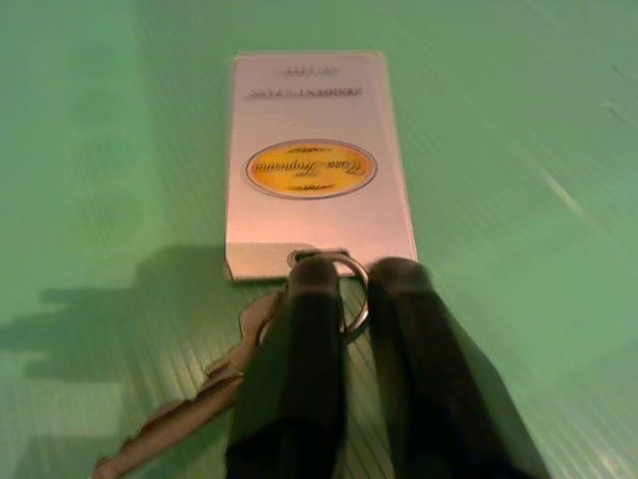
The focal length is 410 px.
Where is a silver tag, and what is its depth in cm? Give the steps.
Location: (311, 161)
Edge pixels: (228, 169), (399, 156)
Size in the image = √((399 − 228)² + (169 − 156)²) = 171 px
Physical size ≈ 4.9 cm
Depth = focal length × physical size / size in the image = 410 × 4.9 / 171 = 11.7 cm
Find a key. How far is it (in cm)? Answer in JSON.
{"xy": [190, 424], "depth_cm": 8.7}
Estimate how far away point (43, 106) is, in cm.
13.0
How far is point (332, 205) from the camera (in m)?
0.108
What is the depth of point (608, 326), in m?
0.102
